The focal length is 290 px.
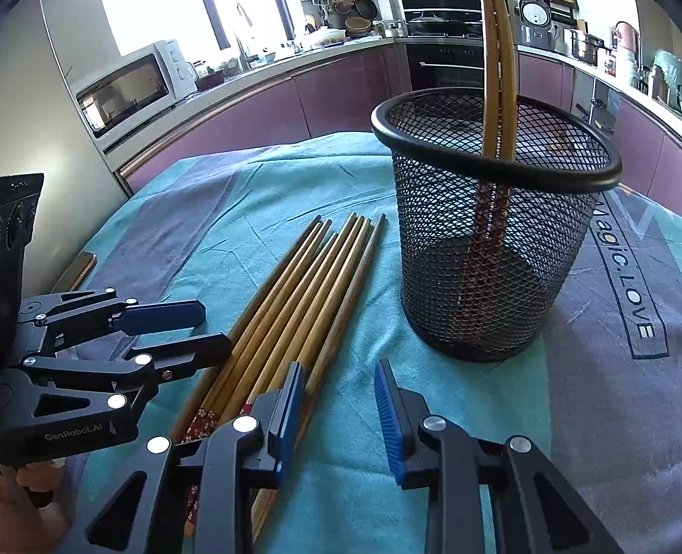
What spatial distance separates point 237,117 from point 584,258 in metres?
0.853

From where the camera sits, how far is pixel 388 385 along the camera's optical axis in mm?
98

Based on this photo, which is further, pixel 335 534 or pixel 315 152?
pixel 315 152

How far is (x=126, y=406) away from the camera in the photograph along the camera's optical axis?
0.070 metres

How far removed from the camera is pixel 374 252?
6.89 inches

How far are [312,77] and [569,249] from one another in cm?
120.9

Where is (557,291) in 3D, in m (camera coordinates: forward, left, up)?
(0.093, -0.087, -0.004)

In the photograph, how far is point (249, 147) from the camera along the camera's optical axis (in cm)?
78.3

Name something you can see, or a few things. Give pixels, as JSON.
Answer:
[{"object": "mesh cup", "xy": [491, 218]}]

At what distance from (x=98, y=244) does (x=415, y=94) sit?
0.419 metres

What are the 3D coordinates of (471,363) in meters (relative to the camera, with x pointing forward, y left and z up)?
(0.117, -0.059, -0.038)

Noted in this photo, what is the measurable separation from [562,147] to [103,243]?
46.2cm

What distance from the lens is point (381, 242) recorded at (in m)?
0.180

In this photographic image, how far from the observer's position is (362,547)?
0.073 metres

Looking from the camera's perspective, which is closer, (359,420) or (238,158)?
(359,420)

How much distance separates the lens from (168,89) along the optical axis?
0.625 meters

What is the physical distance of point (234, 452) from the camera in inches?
2.26

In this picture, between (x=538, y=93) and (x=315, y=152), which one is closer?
(x=315, y=152)
